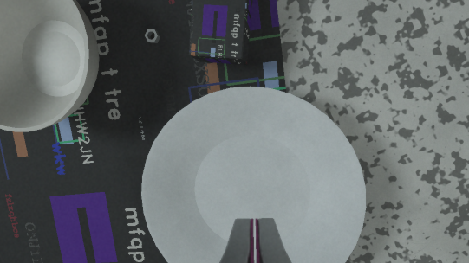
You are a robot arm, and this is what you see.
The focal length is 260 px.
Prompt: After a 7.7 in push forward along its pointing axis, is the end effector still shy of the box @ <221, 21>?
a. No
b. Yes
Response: a

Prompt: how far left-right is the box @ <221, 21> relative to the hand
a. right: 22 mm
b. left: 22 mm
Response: b

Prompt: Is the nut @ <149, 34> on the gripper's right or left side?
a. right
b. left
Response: b

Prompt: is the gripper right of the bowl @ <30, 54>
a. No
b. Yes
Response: b

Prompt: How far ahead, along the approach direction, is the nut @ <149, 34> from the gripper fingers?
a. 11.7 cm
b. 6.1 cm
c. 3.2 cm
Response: a

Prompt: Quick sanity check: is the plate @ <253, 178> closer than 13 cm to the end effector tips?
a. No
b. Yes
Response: b

